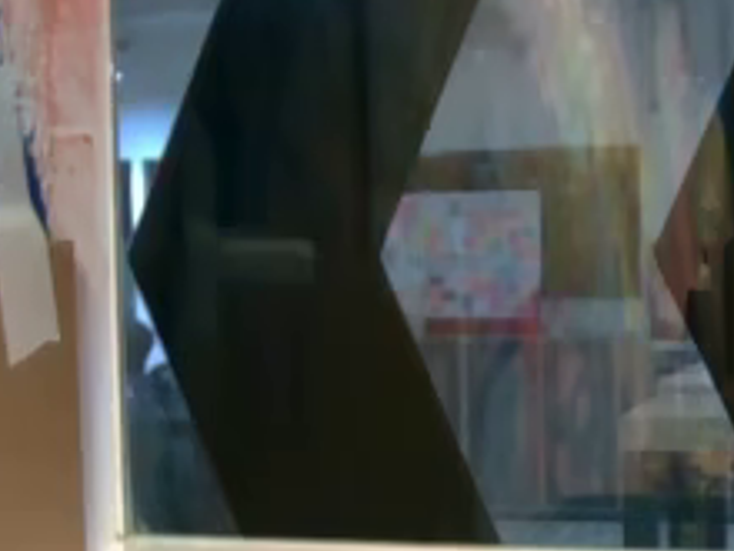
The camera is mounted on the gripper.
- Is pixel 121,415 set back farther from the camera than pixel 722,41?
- yes
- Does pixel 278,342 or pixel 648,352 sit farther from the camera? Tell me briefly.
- Pixel 278,342 is more distant.
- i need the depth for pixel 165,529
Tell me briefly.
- It's roughly 883 mm from the lens.
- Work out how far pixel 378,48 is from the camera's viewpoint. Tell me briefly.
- Approximately 791 mm.
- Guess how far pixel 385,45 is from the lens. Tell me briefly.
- Roughly 788 mm from the viewpoint.
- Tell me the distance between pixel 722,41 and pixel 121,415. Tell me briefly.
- Best guess: 525 mm.
